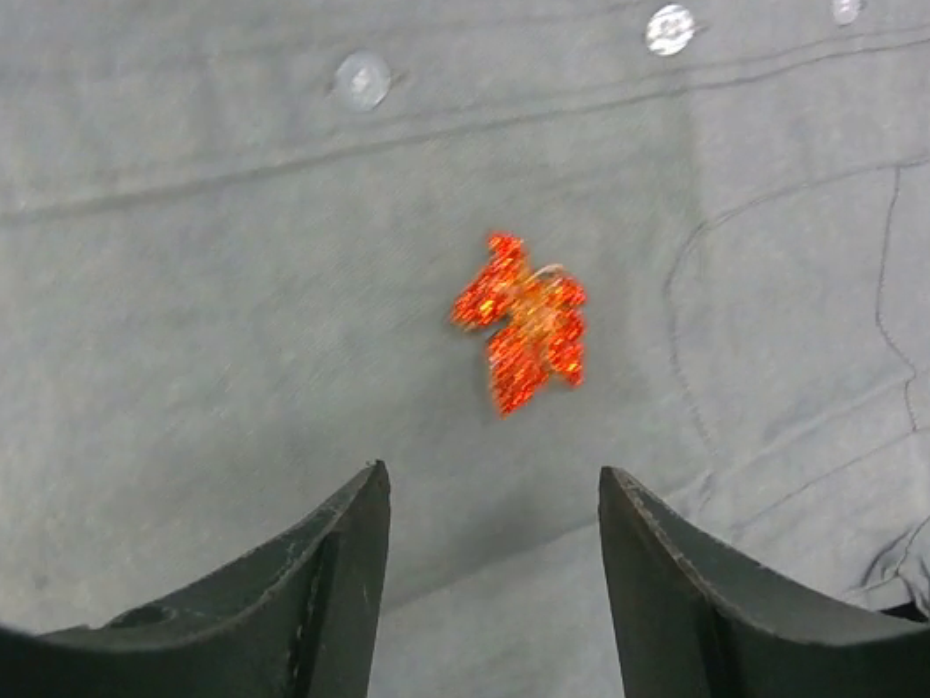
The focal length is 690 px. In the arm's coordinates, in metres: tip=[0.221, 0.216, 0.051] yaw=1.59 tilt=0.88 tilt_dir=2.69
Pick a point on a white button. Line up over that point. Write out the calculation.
White button: pixel (672, 27)
Where the gripper would land: (428, 460)
Error right in the image ≈ 0.069 m
Error up in the image ≈ 0.118 m
Image right, in the arm's axes = (cos(yaw), sin(yaw)) = (cos(1.59), sin(1.59)) = (-0.019, 1.000)
Image up, in the arm's axes = (-sin(yaw), cos(yaw)) = (-1.000, -0.019)
Move = error right × image right + error up × image up = 0.069 × (-0.019, 1.000) + 0.118 × (-1.000, -0.019) = (-0.119, 0.067) m
Target = tip + move = (0.221, 0.216) + (-0.119, 0.067) = (0.102, 0.283) m
Distance to move = √((-0.119)² + 0.067²) = 0.137 m
Lined up before the move (within 0.02 m)? 0.137 ≥ 0.02, so no
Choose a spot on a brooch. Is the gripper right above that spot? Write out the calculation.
Brooch: pixel (538, 347)
Where the gripper would land: (428, 460)
Error right in the image ≈ 0.030 m
Error up in the image ≈ 0.029 m
Image right, in the arm's axes = (cos(yaw), sin(yaw)) = (cos(1.59), sin(1.59)) = (-0.019, 1.000)
Image up, in the arm's axes = (-sin(yaw), cos(yaw)) = (-1.000, -0.019)
Move = error right × image right + error up × image up = 0.030 × (-0.019, 1.000) + 0.029 × (-1.000, -0.019) = (-0.030, 0.029) m
Target = tip + move = (0.221, 0.216) + (-0.030, 0.029) = (0.191, 0.245) m
Distance to move = √((-0.030)² + 0.029²) = 0.042 m
Lined up (within 0.02 m)? 0.042 ≥ 0.02, so no
